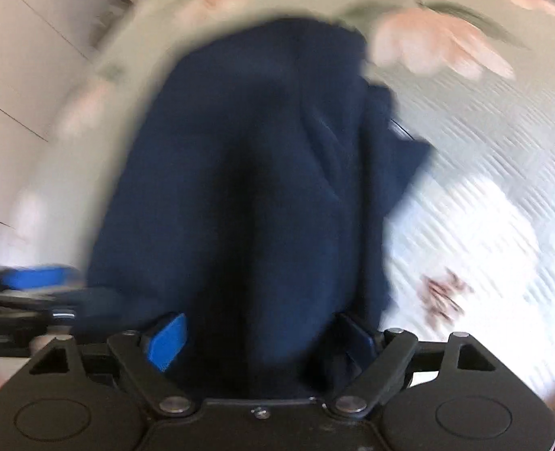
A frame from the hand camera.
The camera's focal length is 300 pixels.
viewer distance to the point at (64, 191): 0.434m
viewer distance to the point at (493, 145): 0.212m
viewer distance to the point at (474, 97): 0.237m
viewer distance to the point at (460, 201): 0.210m
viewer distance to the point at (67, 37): 0.996m
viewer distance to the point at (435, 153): 0.234m
